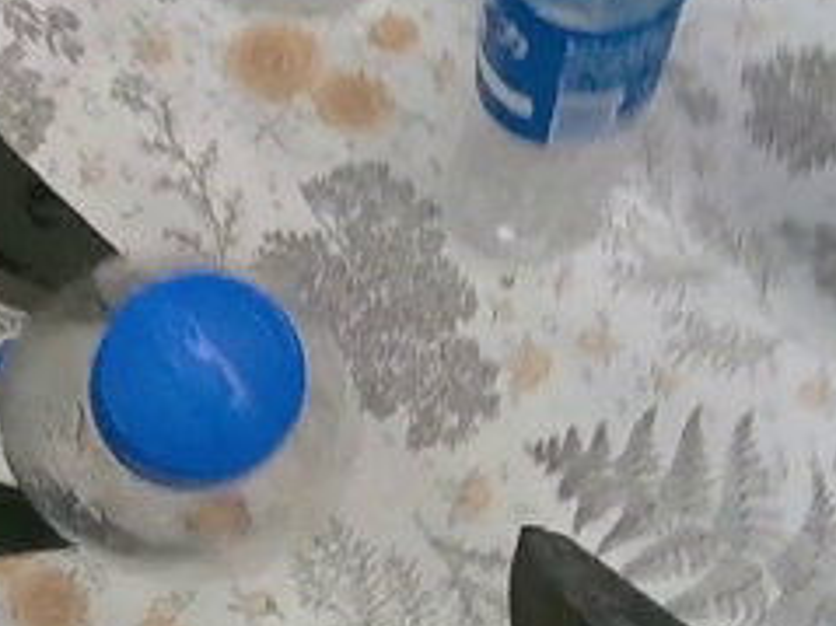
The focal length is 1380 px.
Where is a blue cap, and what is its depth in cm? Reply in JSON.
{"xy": [197, 365], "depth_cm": 18.6}
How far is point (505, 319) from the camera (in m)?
0.558
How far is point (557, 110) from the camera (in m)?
0.452
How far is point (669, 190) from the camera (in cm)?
57.4
